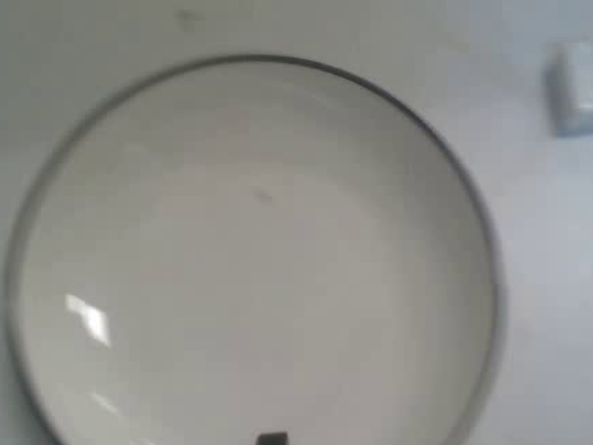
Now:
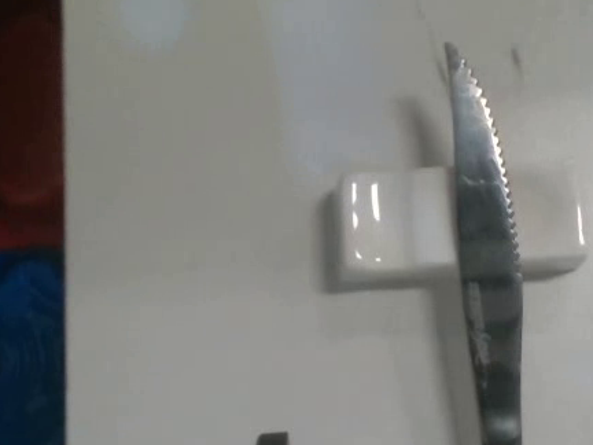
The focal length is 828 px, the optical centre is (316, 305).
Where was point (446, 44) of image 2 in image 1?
out of view
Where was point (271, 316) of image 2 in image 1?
out of view
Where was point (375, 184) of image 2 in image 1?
out of view
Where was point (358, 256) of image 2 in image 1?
out of view
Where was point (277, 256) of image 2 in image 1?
out of view
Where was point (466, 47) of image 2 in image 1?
out of view
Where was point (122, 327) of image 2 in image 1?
out of view
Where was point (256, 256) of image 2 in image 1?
out of view
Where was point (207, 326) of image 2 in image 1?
out of view
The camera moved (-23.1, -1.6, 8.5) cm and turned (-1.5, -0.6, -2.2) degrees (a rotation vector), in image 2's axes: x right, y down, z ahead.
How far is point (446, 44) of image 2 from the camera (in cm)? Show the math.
In image 1: out of view, so can't triangulate
Estimated depth ~ 26.4 cm
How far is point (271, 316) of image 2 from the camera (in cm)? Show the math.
In image 1: out of view, so can't triangulate
Estimated depth ~ 25.3 cm
